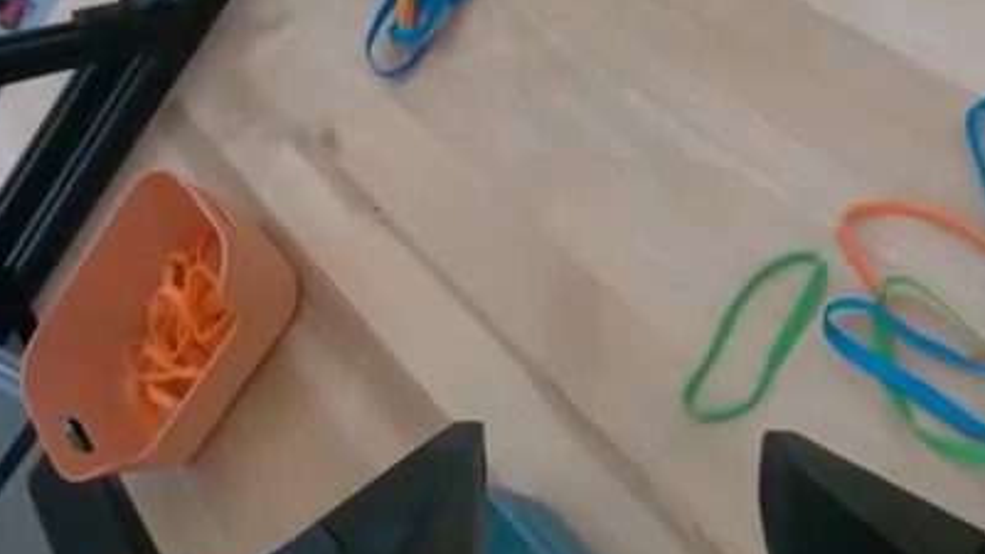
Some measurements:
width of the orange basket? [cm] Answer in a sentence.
The span of the orange basket from edge to edge is 15.9 cm.
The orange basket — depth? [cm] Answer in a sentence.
Relative to the camera, the orange basket sits at a depth of 43.5 cm.
